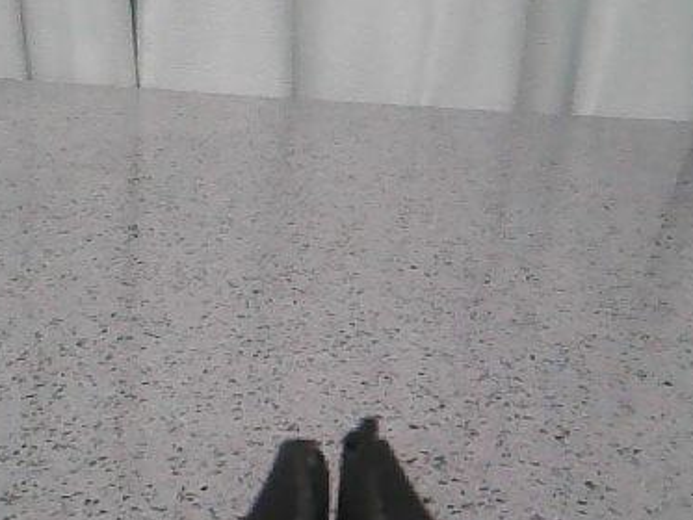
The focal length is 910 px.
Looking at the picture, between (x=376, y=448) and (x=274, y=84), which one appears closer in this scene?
(x=376, y=448)

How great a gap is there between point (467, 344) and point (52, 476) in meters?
0.152

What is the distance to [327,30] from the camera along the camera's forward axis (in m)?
0.616

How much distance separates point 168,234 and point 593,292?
0.605ft

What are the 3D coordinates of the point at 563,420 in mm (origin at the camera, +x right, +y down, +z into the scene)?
(69, 51, 293)

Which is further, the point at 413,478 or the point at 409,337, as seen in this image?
the point at 409,337

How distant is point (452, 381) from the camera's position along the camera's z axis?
31.0 centimetres

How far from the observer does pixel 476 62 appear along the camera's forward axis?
2.021ft

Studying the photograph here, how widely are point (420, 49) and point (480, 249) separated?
23.8 cm

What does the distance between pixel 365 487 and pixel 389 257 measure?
30.3 cm

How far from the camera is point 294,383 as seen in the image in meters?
0.301

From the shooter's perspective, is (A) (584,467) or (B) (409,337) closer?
(A) (584,467)

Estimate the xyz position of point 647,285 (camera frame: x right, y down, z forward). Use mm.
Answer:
(128, 11, 394)

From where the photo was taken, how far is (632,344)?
345 millimetres

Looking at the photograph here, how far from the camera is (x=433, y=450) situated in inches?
10.78

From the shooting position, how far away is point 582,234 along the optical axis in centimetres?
44.1

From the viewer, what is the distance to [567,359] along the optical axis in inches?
13.02

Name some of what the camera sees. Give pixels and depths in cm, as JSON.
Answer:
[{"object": "bench", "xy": [632, 320], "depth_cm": 36.2}]
